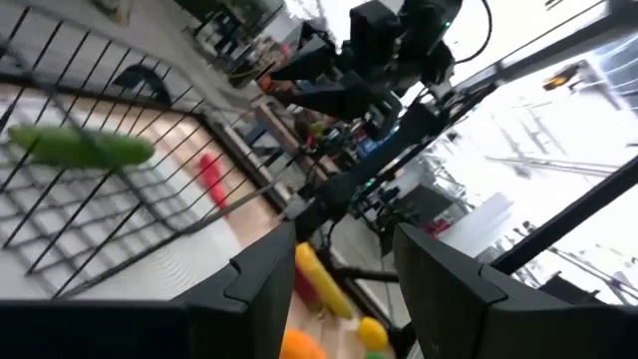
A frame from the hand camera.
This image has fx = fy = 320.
Question: Is the target, the green cucumber, left or right of where the fingers are?
Answer: Left, judging by the image.

Question: how far ahead along the gripper direction is the green cucumber
Answer: About 208 millimeters.

